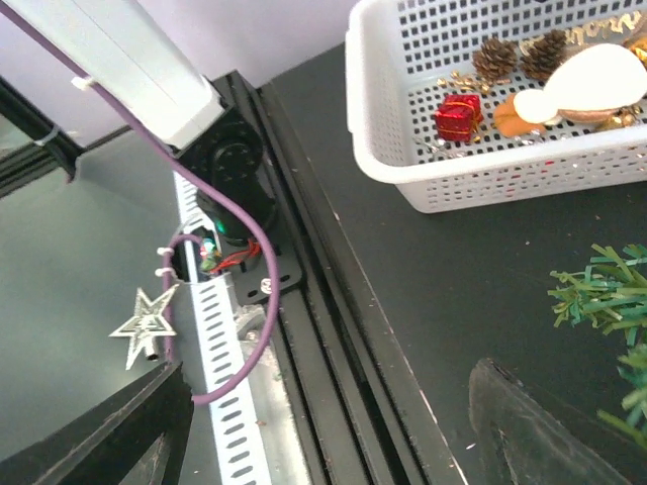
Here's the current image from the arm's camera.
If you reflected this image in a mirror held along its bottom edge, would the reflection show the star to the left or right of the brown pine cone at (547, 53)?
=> left
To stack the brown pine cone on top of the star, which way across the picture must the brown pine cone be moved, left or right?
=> left
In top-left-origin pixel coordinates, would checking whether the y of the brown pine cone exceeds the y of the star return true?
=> no
